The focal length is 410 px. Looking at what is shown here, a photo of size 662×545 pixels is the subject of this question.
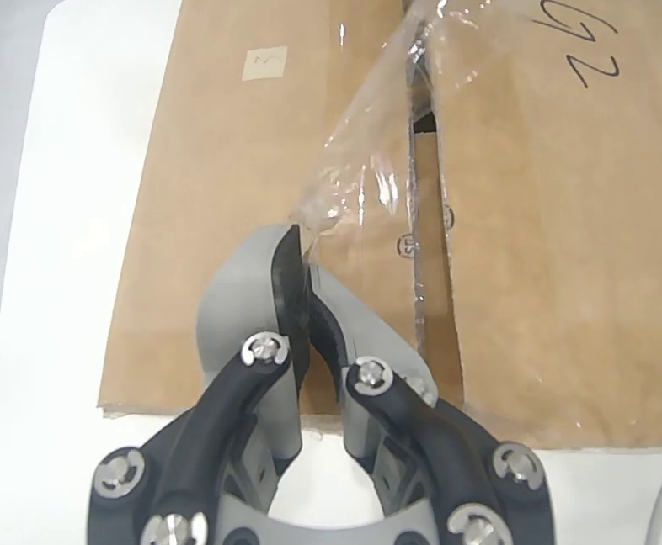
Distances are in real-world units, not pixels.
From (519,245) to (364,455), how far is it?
8.4 centimetres

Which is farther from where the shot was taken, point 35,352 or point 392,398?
point 35,352

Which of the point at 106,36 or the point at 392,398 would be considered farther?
the point at 106,36

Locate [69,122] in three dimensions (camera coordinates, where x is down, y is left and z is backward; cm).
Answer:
(-15.9, 27.7, -41.1)

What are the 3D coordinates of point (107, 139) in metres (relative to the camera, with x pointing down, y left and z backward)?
(-0.135, 0.227, -0.397)

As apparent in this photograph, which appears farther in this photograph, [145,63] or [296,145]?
[145,63]

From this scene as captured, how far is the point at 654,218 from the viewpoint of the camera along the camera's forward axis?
0.439 feet

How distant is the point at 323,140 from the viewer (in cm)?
15.8

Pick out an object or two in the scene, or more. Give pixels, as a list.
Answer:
- clear tape [400,66]

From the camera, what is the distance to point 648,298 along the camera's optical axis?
0.410ft

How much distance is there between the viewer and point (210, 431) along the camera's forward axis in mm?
74

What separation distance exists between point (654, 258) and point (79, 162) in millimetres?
457

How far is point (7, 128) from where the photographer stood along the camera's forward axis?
4.224 ft

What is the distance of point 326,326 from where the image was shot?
0.107 meters

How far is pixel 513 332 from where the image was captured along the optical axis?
122 millimetres

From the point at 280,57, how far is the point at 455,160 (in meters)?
0.095

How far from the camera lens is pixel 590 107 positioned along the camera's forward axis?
148mm
